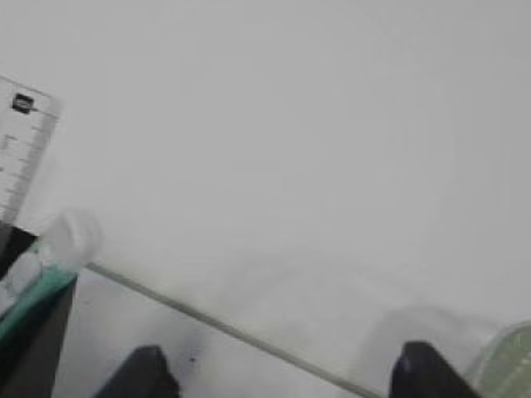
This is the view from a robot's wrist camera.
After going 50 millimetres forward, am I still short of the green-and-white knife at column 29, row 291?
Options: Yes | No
Yes
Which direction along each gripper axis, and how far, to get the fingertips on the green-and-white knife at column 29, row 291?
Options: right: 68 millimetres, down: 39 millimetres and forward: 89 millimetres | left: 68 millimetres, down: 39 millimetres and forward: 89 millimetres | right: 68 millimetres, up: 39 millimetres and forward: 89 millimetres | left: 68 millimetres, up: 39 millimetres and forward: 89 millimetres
left: 68 millimetres, down: 39 millimetres and forward: 89 millimetres
